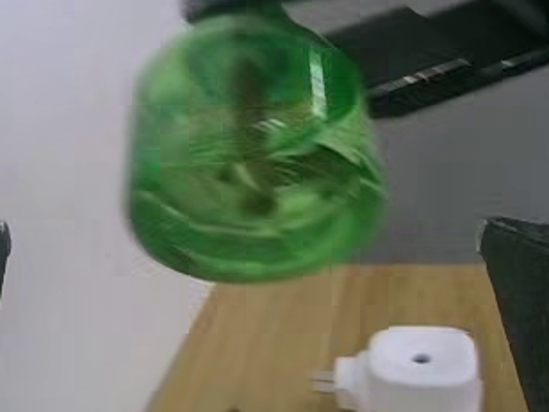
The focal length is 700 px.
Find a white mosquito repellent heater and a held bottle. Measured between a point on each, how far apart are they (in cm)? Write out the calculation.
White mosquito repellent heater: pixel (412, 387), depth ≈ 35.3 cm
Held bottle: pixel (252, 145), depth ≈ 11.7 cm
Offset across the image ≈ 15.2 cm
Depth offset = 35.3 − 11.7 = 23.6 cm
Distance = √(offset across the image² + depth offset²) = √(15.2² + 23.6²) = 28.1 cm
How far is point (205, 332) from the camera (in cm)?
49.5
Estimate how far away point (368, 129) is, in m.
0.123
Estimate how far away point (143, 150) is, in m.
0.124
